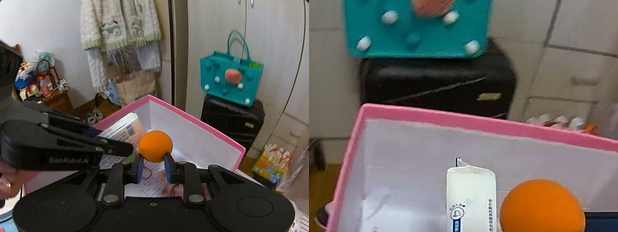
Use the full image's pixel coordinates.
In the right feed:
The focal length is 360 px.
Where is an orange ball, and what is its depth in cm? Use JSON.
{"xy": [541, 216], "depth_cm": 16.1}
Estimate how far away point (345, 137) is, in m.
1.103
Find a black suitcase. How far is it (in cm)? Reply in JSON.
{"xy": [439, 83], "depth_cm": 75.0}
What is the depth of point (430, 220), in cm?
30.0
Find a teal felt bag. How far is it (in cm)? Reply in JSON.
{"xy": [417, 8], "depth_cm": 62.3}
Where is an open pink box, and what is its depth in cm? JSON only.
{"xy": [348, 179], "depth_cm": 19.3}
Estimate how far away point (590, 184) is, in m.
0.285
